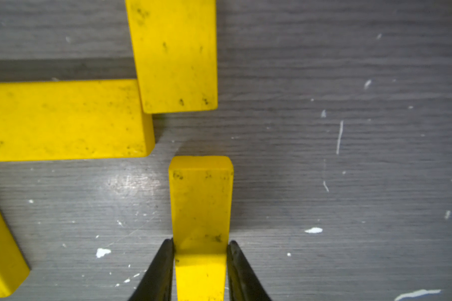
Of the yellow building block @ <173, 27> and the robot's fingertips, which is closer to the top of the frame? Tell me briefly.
The yellow building block @ <173, 27> is closer to the top edge than the robot's fingertips.
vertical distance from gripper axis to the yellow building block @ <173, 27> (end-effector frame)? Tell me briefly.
Should be 0.097 m up.
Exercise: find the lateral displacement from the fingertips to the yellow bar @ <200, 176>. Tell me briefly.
Roughly 0.004 m left.
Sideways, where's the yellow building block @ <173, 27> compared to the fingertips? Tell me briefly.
0.012 m left or so.
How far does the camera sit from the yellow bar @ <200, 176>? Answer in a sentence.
Its depth is about 0.073 m.
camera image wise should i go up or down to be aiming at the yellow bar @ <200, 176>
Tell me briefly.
Up, in its own frame.
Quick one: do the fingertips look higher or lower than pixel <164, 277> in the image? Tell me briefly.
In the image, the fingertips appear higher than pixel <164, 277>.
